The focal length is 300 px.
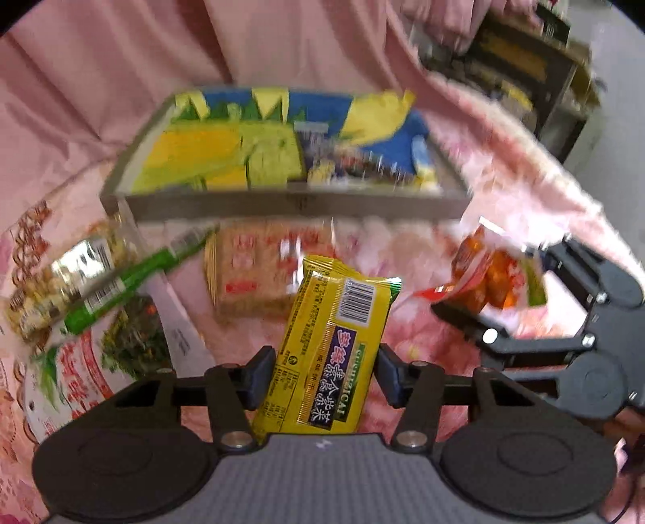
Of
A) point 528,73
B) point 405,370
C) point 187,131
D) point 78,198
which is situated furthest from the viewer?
point 528,73

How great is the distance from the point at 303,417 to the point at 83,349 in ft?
0.486

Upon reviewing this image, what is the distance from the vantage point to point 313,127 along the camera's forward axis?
0.358 meters

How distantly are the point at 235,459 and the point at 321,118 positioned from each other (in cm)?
42.0

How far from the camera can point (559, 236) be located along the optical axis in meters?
0.324

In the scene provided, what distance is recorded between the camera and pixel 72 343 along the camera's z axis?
161 millimetres

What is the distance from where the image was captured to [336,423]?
0.407ft

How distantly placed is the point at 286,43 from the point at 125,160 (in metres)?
0.280

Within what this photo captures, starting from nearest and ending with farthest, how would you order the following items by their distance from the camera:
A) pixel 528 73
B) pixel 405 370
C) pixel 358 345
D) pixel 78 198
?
1. pixel 405 370
2. pixel 358 345
3. pixel 78 198
4. pixel 528 73

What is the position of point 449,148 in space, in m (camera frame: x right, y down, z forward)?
(0.174, -0.186, 0.365)

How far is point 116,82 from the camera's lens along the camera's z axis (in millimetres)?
259

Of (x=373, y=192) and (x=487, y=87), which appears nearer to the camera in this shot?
(x=373, y=192)

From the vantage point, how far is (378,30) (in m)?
0.332

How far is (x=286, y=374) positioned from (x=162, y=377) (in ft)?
0.200

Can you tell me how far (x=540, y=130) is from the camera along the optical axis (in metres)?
0.530

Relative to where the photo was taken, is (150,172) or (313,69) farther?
(313,69)

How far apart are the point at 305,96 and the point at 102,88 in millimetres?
294

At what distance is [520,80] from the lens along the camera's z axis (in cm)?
53.7

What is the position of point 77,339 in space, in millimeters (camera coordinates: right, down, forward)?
(-185, 44, 165)

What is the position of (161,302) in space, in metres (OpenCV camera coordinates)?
(-0.104, 0.013, 0.171)

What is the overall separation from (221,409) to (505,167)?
1.545 feet

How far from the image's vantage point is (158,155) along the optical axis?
11.43 inches

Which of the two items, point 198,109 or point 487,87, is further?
point 487,87
